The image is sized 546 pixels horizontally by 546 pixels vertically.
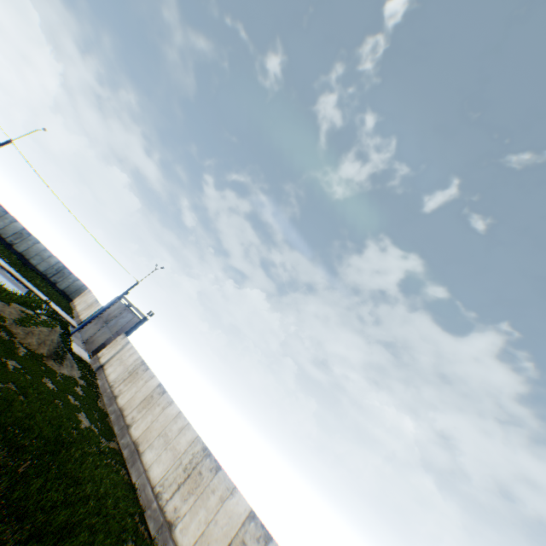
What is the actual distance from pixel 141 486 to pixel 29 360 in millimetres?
9558

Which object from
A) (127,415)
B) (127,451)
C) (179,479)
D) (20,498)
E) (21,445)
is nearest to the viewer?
(20,498)

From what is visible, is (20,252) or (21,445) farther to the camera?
(20,252)

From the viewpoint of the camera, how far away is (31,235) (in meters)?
39.1

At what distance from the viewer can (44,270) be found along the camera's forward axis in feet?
133

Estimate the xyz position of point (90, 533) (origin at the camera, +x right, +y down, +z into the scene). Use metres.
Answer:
(-6.04, 8.64, 9.05)

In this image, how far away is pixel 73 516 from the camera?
8.89 metres

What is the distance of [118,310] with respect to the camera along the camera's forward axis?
3269cm

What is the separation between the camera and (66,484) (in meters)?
9.58

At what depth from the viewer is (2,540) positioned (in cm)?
678

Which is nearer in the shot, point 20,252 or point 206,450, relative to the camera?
point 206,450

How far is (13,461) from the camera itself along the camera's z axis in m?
8.66

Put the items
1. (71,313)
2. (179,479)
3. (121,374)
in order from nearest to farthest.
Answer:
(179,479) → (121,374) → (71,313)

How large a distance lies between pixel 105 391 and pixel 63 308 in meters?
20.0

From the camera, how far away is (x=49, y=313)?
19.9 meters

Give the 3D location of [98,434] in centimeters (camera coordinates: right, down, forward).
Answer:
(-964, 893, 1508)

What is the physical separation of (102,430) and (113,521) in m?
7.48

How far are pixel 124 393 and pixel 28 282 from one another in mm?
21701

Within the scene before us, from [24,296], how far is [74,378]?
669 centimetres

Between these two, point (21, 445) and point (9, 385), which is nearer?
point (21, 445)

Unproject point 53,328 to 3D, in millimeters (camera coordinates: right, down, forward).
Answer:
(-14924, 3796, 18547)

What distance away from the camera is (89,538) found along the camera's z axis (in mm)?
8477

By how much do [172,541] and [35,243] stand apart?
44085mm
